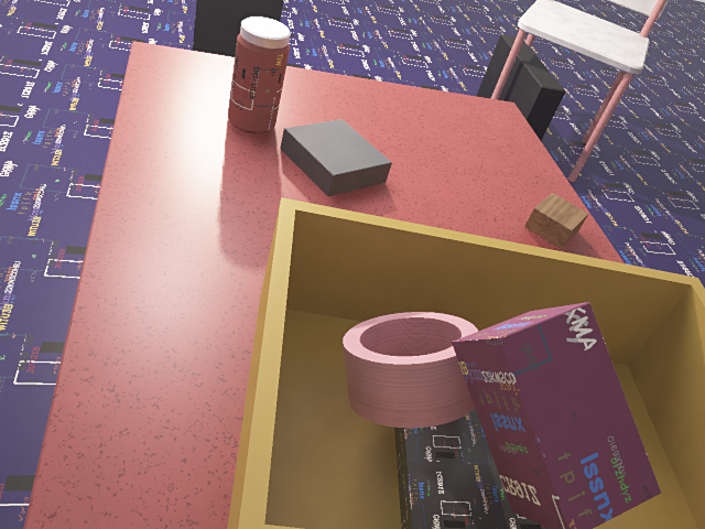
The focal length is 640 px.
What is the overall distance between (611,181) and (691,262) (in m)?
0.47

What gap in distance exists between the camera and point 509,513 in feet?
1.47

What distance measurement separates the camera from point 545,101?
2170mm

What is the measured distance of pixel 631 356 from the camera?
0.66 meters

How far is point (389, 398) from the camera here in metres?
0.44

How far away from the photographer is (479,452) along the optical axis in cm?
48.4

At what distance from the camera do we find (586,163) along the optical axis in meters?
2.53

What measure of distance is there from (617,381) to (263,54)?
56.3 centimetres

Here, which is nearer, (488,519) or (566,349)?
(566,349)

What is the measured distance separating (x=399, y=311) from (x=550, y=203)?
1.065 feet

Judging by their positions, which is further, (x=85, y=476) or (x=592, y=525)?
(x=85, y=476)

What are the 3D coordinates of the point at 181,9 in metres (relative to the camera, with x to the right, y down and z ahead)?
(-0.721, -1.073, 2.698)

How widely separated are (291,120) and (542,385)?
0.61m

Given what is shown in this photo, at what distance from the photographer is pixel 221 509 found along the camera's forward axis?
1.488ft

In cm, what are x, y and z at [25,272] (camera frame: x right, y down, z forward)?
(-72.7, 1.8, 142.7)

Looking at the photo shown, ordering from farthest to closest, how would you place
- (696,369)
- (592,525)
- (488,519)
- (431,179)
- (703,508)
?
(431,179) > (696,369) > (703,508) > (488,519) > (592,525)

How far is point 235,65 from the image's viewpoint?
0.79 meters

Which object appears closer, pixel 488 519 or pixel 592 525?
pixel 592 525

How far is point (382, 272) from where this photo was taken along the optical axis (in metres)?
0.58

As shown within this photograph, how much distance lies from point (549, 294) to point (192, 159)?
1.433ft

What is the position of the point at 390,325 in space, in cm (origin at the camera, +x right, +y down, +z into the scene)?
(3.0, 4.9, 51.4)

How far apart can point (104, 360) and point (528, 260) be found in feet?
1.22

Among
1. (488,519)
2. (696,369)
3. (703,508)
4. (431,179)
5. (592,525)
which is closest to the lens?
(592,525)
